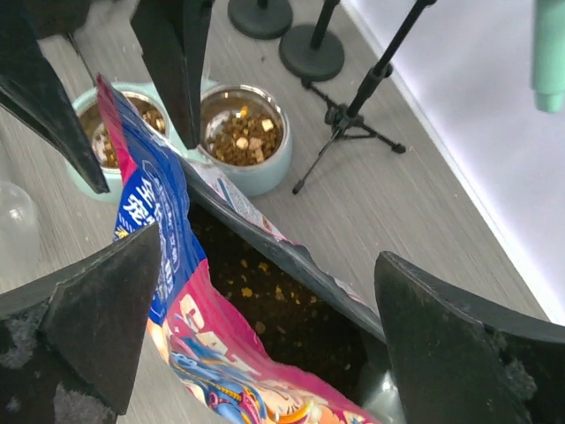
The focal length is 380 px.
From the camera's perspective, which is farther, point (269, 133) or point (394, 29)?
point (394, 29)

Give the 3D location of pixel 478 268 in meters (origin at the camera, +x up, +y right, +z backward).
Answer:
(-0.083, 0.286, -0.565)

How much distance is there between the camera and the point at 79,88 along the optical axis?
1.749 ft

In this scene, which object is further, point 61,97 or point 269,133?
point 269,133

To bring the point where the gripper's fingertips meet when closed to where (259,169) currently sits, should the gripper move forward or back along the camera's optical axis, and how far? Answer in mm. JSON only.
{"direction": "forward", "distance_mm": 343}

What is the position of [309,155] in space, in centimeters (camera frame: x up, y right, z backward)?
(8.5, 4.0, -57.2)

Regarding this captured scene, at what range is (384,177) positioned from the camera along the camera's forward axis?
585mm

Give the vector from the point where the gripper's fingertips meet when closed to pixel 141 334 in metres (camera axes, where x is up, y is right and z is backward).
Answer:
(-0.030, -0.046, 0.005)

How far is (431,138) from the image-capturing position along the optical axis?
627mm

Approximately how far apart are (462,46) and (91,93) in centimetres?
51.3

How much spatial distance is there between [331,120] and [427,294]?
449mm

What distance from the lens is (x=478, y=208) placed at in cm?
60.1

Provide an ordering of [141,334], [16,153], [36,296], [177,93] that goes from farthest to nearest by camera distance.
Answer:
[16,153] → [177,93] → [141,334] → [36,296]

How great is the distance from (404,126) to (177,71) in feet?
1.661

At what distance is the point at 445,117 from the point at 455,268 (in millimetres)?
241

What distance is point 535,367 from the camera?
6.2cm

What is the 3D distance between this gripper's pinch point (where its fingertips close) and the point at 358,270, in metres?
0.400

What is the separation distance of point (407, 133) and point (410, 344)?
0.558m

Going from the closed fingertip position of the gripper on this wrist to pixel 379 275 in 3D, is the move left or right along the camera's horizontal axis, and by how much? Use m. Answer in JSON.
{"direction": "right", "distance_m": 0.043}

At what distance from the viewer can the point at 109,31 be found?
0.574 m

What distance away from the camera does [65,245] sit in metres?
0.462

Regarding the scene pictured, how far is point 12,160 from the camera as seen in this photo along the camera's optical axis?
0.483 m

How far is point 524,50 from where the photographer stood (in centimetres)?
48.0

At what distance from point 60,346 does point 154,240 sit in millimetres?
70

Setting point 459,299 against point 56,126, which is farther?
point 56,126

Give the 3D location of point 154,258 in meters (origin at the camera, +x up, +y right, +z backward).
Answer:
(-0.019, -0.053, -0.155)

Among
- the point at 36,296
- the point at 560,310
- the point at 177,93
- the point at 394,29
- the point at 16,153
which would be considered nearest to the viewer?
the point at 36,296
